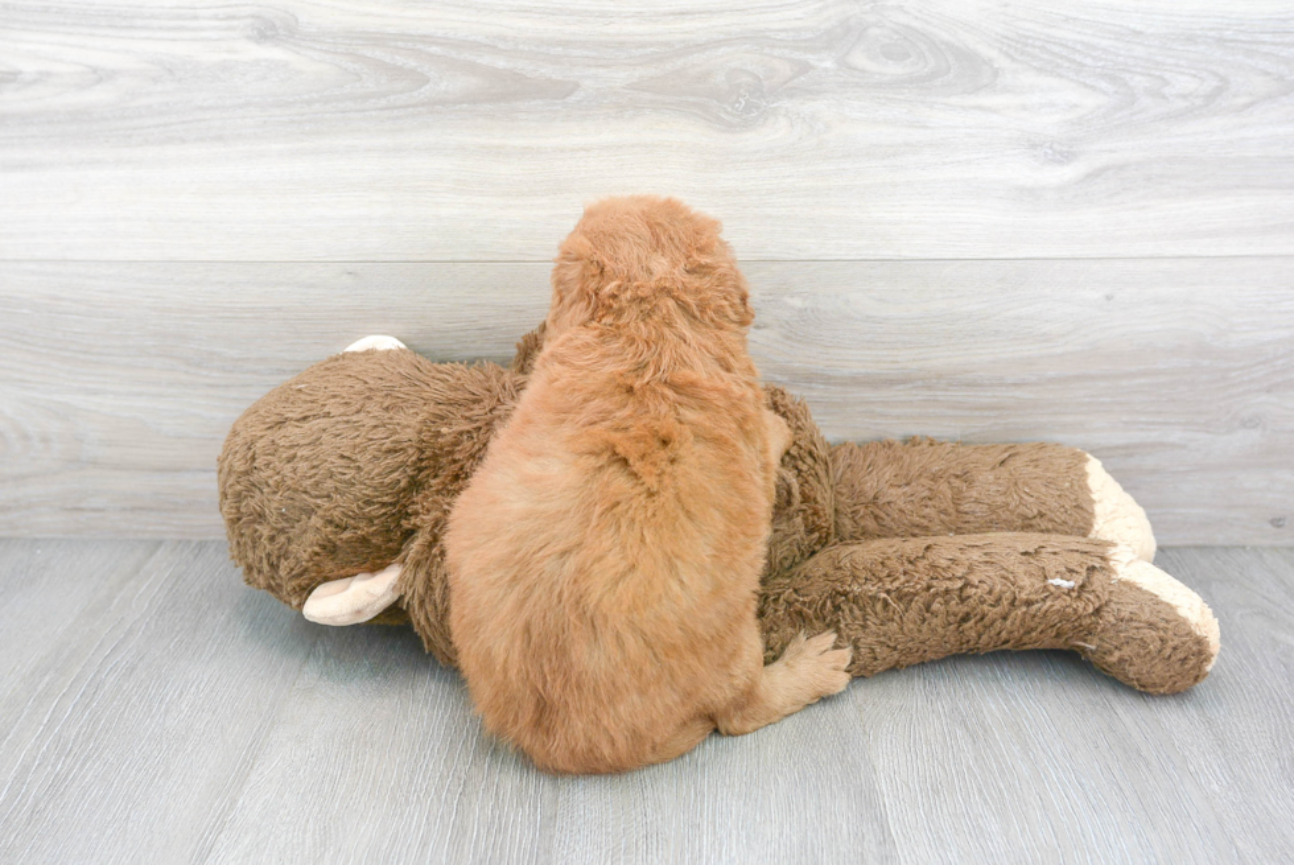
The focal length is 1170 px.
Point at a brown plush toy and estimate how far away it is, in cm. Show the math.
Location: (829, 536)
Opposite edges: (219, 465), (1210, 616)
Span in the image = √((1210 − 219)² + (616 − 465)²) = 1002 px
Physical span ≈ 65.3 cm
Depth = focal length × physical span ÷ span in the image = 1170 × 65.3 ÷ 1002 = 76.2 cm
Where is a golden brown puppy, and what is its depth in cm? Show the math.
Location: (631, 514)
Opposite edges: (612, 767), (651, 201)
Span in the image = √((651 − 612)² + (767 − 201)²) = 567 px
Physical span ≈ 32.3 cm
Depth = focal length × physical span ÷ span in the image = 1170 × 32.3 ÷ 567 = 66.7 cm
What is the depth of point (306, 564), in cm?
75.6
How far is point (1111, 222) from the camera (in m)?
0.830
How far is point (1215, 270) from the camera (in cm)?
84.4
